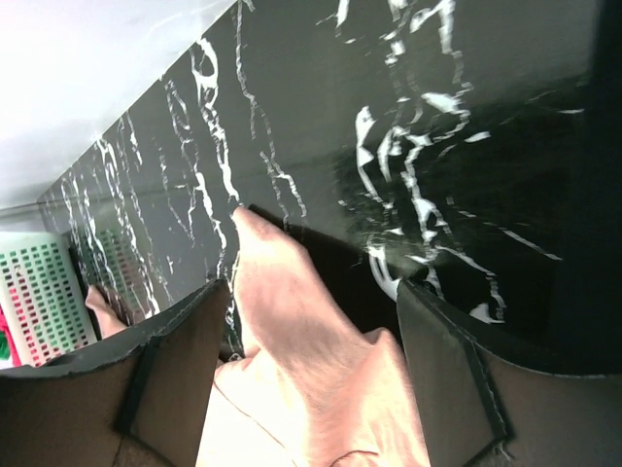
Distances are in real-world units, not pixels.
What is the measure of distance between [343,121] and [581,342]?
0.364ft

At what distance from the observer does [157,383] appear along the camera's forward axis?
0.085 metres

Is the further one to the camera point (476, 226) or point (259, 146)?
point (259, 146)

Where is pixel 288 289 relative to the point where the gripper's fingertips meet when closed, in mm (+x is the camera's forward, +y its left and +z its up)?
(38, 11, -6)

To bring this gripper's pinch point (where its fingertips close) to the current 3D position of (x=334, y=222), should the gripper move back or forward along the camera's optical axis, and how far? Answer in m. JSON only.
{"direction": "forward", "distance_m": 0.022}

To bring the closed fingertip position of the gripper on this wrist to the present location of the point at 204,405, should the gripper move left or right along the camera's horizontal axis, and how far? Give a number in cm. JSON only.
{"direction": "left", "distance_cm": 3.4}

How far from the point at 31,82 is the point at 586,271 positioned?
275 mm

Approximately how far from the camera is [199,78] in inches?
8.68

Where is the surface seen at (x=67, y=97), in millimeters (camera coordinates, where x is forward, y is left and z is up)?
(249, 164, 93)

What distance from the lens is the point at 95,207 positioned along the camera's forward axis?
1.475 ft

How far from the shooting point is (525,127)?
107mm

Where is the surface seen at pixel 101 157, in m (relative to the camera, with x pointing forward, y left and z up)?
(0.386, 0.218, 0.082)

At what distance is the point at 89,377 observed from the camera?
60 mm

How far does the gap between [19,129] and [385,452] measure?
338 millimetres

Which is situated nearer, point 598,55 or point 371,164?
point 598,55

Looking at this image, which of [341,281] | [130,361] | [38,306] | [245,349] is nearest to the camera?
[130,361]

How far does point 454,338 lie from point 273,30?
5.85 inches

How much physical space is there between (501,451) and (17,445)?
0.078 m

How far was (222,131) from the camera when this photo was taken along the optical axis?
8.54 inches

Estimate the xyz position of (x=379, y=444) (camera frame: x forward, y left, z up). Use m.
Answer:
(0.174, -0.030, -0.095)

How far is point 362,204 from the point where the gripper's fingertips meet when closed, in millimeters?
40

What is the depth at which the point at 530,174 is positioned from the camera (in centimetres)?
10.9

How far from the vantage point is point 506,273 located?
122mm

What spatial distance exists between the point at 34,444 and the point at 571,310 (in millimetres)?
129

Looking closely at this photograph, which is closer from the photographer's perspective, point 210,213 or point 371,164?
point 371,164

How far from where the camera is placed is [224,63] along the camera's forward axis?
7.87 inches

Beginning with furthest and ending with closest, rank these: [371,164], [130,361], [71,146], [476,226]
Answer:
[71,146]
[371,164]
[476,226]
[130,361]
